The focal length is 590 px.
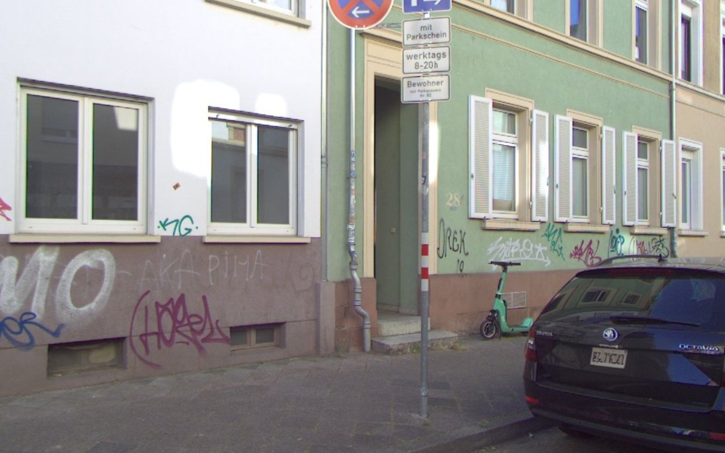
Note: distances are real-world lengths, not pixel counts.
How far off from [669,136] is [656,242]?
7.76ft

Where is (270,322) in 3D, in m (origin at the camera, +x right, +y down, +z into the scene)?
(-1.14, 1.14, 7.16)

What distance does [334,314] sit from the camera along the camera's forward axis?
764 cm

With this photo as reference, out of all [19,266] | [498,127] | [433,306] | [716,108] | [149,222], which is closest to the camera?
[19,266]

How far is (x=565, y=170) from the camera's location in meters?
11.4

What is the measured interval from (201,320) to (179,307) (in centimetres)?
32

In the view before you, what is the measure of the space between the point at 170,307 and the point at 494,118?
6690mm

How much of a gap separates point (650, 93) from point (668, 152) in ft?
4.45

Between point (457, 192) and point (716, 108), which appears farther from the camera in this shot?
point (716, 108)

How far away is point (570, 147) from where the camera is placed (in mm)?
12003

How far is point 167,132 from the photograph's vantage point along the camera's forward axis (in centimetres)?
616

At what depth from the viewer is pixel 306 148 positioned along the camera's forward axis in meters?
7.40

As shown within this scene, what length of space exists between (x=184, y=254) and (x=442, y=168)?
4442 millimetres

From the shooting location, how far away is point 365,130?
8.03 metres

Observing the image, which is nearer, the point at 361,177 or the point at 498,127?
the point at 361,177

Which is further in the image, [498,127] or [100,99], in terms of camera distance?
[498,127]

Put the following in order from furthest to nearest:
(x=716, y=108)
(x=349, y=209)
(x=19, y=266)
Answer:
(x=716, y=108), (x=349, y=209), (x=19, y=266)

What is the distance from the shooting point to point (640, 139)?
1406 centimetres

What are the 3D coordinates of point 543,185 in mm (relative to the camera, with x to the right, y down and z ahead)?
(3179, -696, 10966)

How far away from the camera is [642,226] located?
13.4 m

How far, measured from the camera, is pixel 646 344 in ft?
13.0

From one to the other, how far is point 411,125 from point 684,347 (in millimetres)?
5910

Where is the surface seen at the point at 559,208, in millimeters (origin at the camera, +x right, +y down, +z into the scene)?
(3551, -303, 11260)
